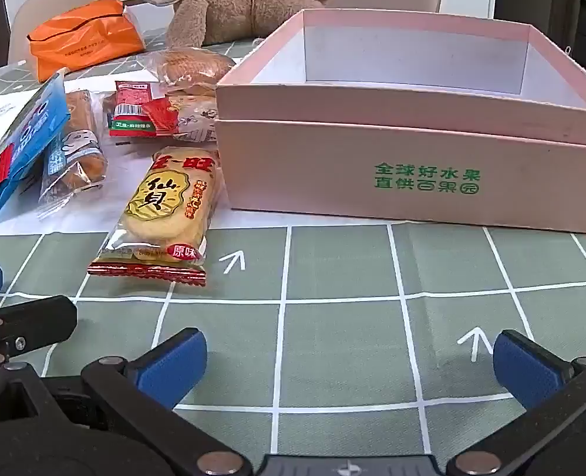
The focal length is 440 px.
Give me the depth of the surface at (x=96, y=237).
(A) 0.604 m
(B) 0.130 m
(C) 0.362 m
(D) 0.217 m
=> D
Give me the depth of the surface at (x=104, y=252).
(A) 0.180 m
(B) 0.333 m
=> A
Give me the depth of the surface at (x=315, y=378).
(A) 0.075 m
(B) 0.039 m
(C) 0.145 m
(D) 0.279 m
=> C
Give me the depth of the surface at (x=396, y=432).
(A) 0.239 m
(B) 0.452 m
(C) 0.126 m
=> C
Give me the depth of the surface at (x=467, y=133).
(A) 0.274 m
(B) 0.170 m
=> B
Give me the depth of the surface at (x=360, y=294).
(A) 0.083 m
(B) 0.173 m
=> B
